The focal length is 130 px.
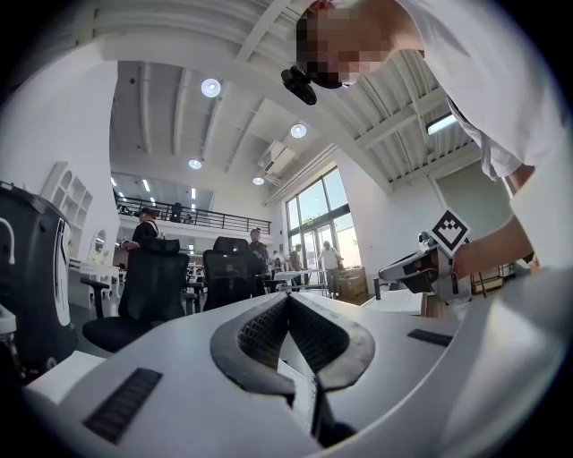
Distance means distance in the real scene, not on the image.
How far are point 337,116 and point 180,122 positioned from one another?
5766mm

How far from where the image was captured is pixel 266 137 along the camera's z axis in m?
4.889

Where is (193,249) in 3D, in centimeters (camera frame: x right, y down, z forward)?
(-398.5, 88.0, 526.2)

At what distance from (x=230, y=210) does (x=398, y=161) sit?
653.4cm

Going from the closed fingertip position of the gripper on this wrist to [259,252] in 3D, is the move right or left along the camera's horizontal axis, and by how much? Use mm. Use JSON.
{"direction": "left", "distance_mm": 494}

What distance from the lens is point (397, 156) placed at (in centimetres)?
205.7

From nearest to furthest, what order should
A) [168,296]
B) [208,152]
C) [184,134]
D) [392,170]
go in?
[168,296] < [392,170] < [184,134] < [208,152]

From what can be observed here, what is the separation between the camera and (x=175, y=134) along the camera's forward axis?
387.8cm

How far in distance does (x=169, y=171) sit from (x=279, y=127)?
521.2cm

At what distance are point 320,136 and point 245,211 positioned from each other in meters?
4.882

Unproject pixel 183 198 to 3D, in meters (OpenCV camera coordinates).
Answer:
(-5.301, -1.635, 6.082)

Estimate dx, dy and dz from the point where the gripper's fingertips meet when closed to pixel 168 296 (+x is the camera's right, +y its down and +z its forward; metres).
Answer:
(-0.871, 0.450, 0.652)

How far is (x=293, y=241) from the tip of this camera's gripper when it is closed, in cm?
621.3

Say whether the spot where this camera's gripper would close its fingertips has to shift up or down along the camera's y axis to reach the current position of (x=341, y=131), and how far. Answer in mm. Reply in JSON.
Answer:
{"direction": "up", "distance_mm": 1321}

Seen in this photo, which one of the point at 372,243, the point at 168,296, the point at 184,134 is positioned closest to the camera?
the point at 168,296

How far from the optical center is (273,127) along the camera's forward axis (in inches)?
176.98

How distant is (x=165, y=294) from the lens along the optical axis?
0.755 metres

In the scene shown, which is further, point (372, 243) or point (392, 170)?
point (372, 243)

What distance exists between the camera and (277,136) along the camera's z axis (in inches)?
192.08

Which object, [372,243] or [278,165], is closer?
[372,243]

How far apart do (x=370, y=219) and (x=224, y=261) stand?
12.274ft

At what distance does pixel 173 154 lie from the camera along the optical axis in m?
4.818

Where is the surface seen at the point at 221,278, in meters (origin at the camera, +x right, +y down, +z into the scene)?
(-0.552, 0.434, 1.083)

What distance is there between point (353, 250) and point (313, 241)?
1.668 m

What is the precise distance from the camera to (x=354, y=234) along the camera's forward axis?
13.384ft

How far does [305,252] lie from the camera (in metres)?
5.613
